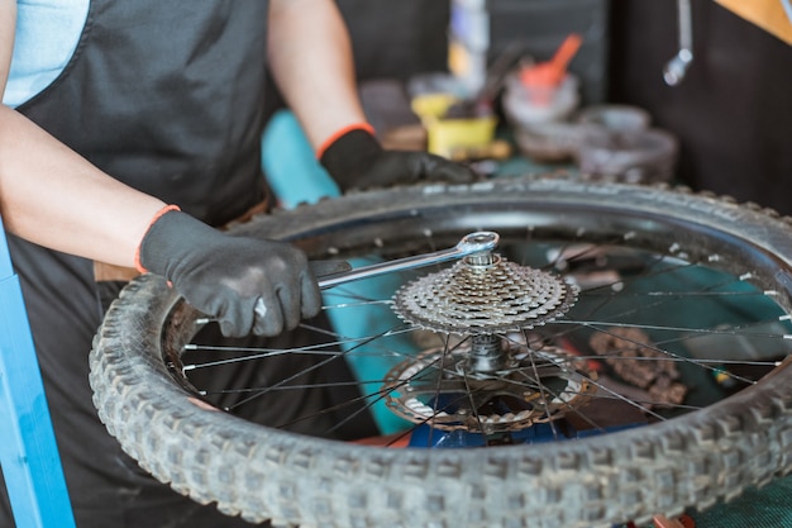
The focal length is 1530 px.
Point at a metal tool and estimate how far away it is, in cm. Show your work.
Location: (418, 260)
Edge pixels: (319, 285), (499, 237)
Size in the image = √((499 - 319)² + (285 - 237)²) = 186 px
Real size ≈ 16.4 cm
Distance = focal length · real size / size in the image = 1530 · 16.4 / 186 = 134.9 cm
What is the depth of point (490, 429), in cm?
133.6
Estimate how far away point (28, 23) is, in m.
1.448
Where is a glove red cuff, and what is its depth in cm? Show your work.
Location: (147, 229)
Edge pixels: (136, 269), (167, 205)
Size in the image = √((167 - 136)² + (269 - 205)²) = 71 px
Real size ≈ 6.2 cm
Distance = focal length · real size / size in the image = 1530 · 6.2 / 71 = 133.6 cm
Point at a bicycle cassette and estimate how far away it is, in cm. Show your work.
Location: (483, 298)
Edge pixels: (394, 303), (577, 291)
Size in the image = √((577 - 394)² + (303 - 291)²) = 183 px
Real size ≈ 16.2 cm
Distance = focal length · real size / size in the image = 1530 · 16.2 / 183 = 135.4 cm
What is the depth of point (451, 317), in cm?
133.8
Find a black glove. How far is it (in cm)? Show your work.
Location: (232, 275)
Edge pixels: (143, 237), (318, 312)
Size in the image = √((318 - 143)² + (312 - 237)²) = 190 px
Real size ≈ 15.9 cm
Distance = focal length · real size / size in the image = 1530 · 15.9 / 190 = 128.0 cm
